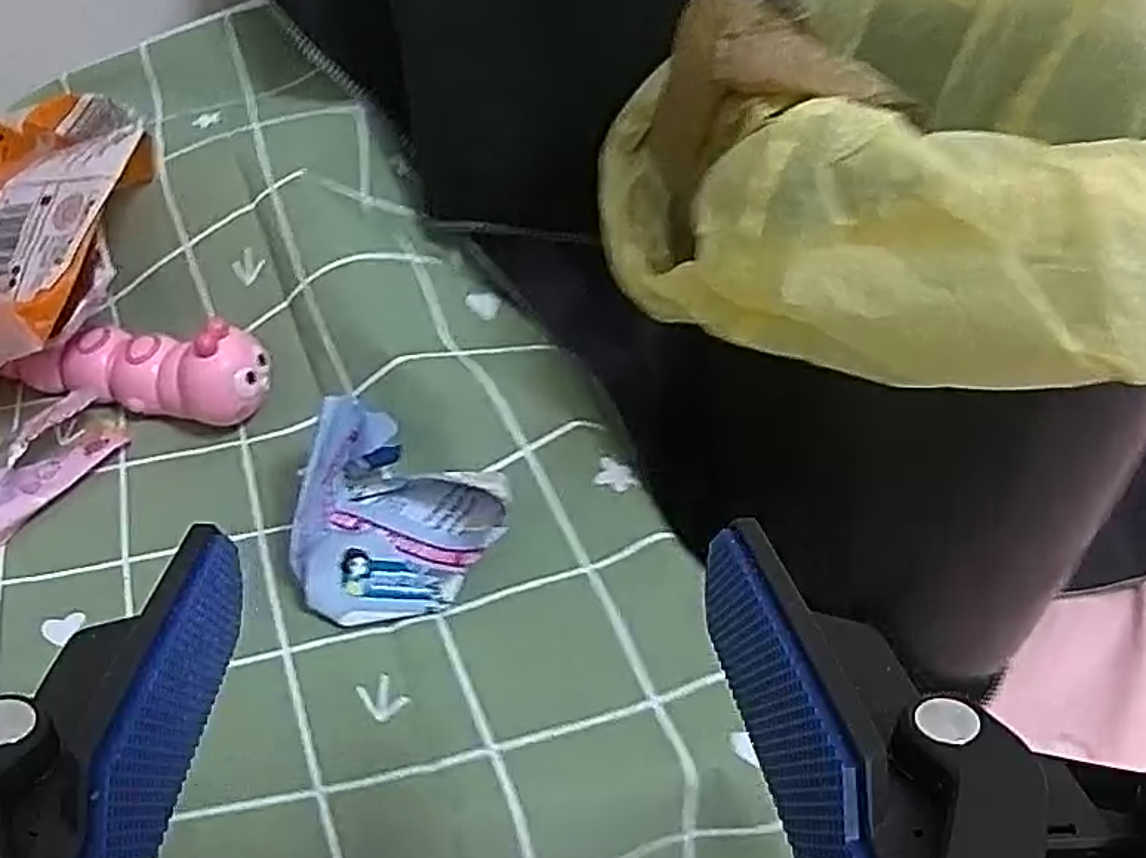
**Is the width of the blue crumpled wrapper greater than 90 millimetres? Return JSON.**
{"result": false}

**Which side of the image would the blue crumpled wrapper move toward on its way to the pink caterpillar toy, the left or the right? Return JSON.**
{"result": "left"}

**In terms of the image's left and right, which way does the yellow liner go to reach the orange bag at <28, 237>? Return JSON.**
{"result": "left"}

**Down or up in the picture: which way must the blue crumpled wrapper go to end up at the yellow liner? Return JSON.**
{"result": "up"}

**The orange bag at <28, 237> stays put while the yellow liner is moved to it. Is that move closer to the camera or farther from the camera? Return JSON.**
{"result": "farther"}

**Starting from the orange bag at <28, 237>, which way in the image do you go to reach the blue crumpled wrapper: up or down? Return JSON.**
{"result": "down"}

